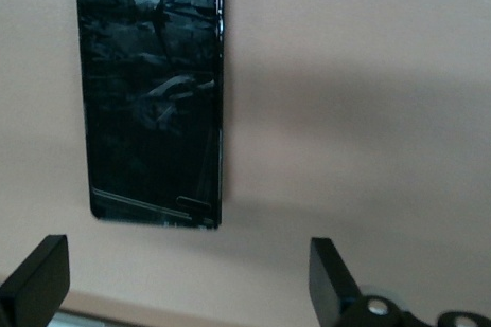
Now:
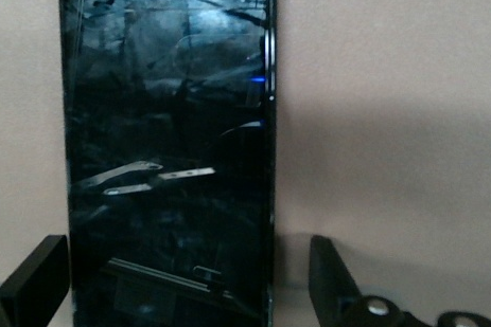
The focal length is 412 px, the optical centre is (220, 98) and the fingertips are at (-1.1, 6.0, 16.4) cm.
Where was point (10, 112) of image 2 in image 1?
[36, 24]
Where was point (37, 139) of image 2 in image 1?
[57, 43]
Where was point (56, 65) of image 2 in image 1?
out of view
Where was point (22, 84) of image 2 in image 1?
[45, 3]
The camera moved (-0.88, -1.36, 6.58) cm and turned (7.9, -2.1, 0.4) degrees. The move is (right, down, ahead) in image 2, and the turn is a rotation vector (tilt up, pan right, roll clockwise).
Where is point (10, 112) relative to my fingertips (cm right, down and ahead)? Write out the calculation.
In image 1: (36, 24)
Lens distortion: small
With the camera's turn undone = (36, 24) rotated by (-7.9, 2.1, -0.4) degrees = (56, 83)
Shift in x = 56 - 10 = 46 px
Pixels from centre = 56 - 220 = -164 px
Depth = (focal length * move right - pixels from centre * move ahead) / shift = (412 * (-0.88) - (-164) * 6.58) / 46 = (-362.56 - (-1079.12)) / 46 = 716.56 / 46 = 15.6 cm
Right of the camera = (x - centre x) * depth / focal length = (10 - 220) * 15.6 / 412 = -8.0 cm
Down from the camera = (y - centre y) * depth / focal length = (112 - 98) * 15.6 / 412 = 0.5 cm
Offset = (right, down, depth) - fingertips = (-8.0, 0.5, 15.6) - (-1.1, 6.0, 16.4) = (-6.9, -5.5, -0.8) cm
Between the fingers? no
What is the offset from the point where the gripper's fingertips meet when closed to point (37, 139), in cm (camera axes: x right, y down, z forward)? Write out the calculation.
In image 1: (57, 43)
Lens distortion: small
With the camera's turn undone = (57, 43) rotated by (-7.9, 2.1, -0.4) degrees = (75, 102)
Shift in x = 75 - 37 = 38 px
Pixels from centre = 75 - 220 = -145 px
Depth = (focal length * move right - pixels from centre * move ahead) / shift = (412 * (-0.88) - (-145) * 6.58) / 38 = (-362.56 - (-954.1)) / 38 = 591.54 / 38 = 15.6 cm
Right of the camera = (x - centre x) * depth / focal length = (37 - 220) * 15.6 / 412 = -6.9 cm
Down from the camera = (y - centre y) * depth / focal length = (139 - 98) * 15.6 / 412 = 1.6 cm
Offset = (right, down, depth) - fingertips = (-6.9, 1.6, 15.6) - (-1.1, 6.0, 16.4) = (-5.8, -4.4, -0.8) cm
Between the fingers? no
